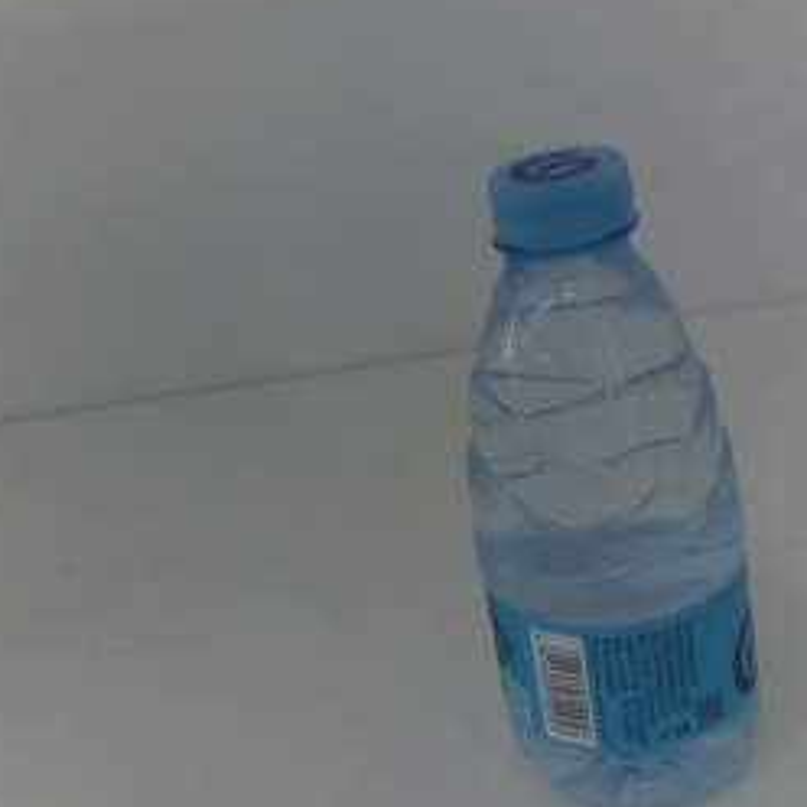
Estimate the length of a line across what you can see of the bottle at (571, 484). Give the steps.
Real size ~ 6.0 cm
Edge pixels: (474, 494), (733, 468)
Size in the image = sqrt((733 - 474)**2 + (494 - 468)**2) = 260 px
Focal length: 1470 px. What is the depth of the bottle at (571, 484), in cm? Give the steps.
Distance = focal length * real size / size in the image = 1470 * 6.0 / 260 = 33.9 cm
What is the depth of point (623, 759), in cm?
35.4
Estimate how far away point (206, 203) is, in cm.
62.9
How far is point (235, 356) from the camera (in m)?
0.662
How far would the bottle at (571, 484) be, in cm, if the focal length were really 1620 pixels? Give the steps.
Distance = focal length * real size / size in the image = 1620 * 6.0 / 260 = 37.4 cm
